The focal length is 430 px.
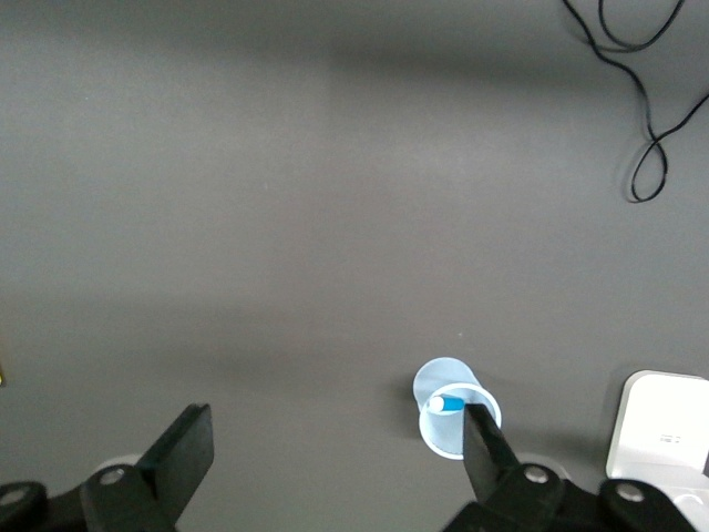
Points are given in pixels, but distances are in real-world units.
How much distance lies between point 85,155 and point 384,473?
0.566 m

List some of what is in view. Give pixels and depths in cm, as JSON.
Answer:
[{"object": "blue marker", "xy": [448, 402], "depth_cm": 52.6}, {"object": "blue cup", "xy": [441, 430], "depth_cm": 50.3}]

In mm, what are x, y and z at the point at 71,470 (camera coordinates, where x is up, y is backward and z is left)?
(-284, -594, 400)

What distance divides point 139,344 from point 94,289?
0.090 meters

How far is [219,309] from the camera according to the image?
1.814 feet

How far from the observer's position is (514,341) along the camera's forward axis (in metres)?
0.553

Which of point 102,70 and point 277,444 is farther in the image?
point 277,444

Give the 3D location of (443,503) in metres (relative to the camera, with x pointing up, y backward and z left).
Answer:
(-0.328, -0.591, -0.120)

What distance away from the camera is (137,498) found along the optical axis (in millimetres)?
96

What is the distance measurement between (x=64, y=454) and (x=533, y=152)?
2.432 ft

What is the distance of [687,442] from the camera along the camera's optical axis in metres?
0.564

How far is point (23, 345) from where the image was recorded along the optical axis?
1.856 ft

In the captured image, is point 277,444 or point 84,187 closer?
point 84,187

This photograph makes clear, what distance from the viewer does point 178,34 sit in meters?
0.500

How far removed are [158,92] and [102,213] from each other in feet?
0.544

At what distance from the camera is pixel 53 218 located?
1.762 feet

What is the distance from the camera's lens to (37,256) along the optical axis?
1.790 feet
